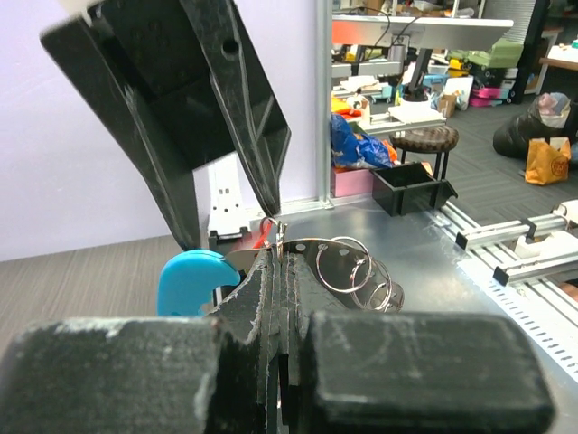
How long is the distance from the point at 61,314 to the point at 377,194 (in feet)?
2.33

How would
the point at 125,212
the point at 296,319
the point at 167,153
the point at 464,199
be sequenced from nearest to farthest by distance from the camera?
the point at 296,319 < the point at 167,153 < the point at 125,212 < the point at 464,199

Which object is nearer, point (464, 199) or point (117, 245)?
point (117, 245)

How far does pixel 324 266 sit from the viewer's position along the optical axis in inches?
5.58

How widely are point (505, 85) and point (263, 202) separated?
16.389ft

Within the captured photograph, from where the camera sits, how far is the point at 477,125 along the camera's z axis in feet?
12.26

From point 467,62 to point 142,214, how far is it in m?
4.64

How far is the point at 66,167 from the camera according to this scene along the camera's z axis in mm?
723

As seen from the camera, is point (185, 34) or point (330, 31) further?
point (330, 31)

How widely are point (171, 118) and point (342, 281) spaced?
13.6 centimetres

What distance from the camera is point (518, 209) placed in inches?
90.20

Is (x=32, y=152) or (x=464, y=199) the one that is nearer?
(x=32, y=152)

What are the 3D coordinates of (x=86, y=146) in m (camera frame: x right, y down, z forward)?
(-0.412, -0.147, 0.711)

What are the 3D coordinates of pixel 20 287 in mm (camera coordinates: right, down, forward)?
(-534, 135, 694)

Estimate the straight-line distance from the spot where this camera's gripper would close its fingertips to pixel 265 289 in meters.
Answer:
0.05

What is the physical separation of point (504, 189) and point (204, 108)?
2.82m

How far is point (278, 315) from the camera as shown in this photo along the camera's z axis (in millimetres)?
92

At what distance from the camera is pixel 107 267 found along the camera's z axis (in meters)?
0.74

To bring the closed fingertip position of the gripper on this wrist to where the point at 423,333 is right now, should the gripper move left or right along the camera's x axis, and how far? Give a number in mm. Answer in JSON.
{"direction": "right", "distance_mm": 16}

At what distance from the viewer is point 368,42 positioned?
34.22 inches

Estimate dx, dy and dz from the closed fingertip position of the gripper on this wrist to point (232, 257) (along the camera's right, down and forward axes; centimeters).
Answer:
(-2.2, -0.1, 0.8)

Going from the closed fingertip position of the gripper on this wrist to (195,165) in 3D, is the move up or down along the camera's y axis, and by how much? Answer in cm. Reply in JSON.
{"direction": "up", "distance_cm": 5.2}

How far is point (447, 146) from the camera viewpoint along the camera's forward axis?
1607 mm

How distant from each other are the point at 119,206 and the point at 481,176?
2690mm

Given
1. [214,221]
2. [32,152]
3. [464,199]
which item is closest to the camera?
[214,221]

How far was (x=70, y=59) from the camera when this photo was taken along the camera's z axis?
0.16 metres

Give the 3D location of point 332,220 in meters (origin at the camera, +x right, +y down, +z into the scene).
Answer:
(0.101, 0.003, 0.838)
